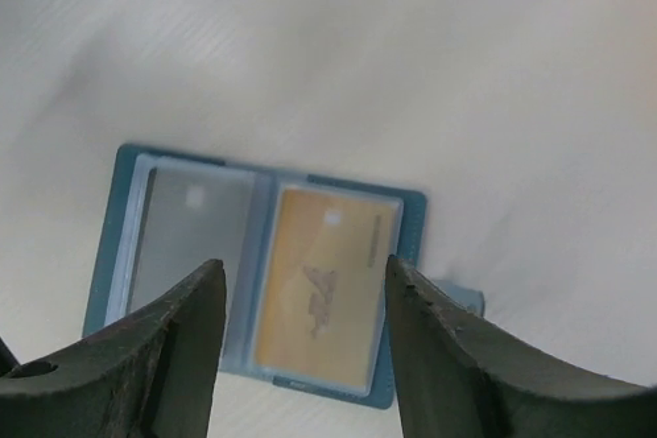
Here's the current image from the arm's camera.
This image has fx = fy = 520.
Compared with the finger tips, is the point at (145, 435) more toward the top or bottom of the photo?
bottom

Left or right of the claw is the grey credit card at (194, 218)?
left

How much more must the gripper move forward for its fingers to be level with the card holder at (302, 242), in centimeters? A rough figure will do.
6 centimeters

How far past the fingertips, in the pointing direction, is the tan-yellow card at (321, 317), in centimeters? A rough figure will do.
3 centimeters

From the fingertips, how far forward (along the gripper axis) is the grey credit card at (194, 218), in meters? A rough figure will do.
0.08 meters

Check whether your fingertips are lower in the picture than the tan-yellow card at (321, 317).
nope

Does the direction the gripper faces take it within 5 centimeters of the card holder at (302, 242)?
nope

